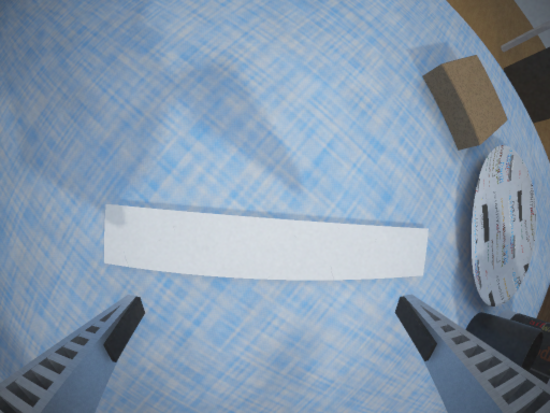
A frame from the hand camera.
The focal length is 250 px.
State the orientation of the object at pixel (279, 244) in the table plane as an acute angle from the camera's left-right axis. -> 5 deg
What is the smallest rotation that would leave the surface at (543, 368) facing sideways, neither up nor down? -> 0 deg
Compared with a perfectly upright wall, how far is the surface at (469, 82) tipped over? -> 90 deg
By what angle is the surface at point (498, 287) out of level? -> 21 deg
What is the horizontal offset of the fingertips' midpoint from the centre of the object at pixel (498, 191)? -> 21.1 centimetres
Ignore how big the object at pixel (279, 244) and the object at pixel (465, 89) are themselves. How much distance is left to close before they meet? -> 6.7 centimetres
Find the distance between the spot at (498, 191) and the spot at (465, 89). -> 9.4 centimetres
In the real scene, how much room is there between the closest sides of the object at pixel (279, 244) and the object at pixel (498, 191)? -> 3.8 centimetres
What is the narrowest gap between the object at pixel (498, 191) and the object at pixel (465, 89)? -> 1.4 centimetres
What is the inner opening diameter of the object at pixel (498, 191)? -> 13.3 centimetres
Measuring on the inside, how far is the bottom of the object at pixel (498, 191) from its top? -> 0.9 centimetres
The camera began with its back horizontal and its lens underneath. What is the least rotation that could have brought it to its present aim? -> 10 deg
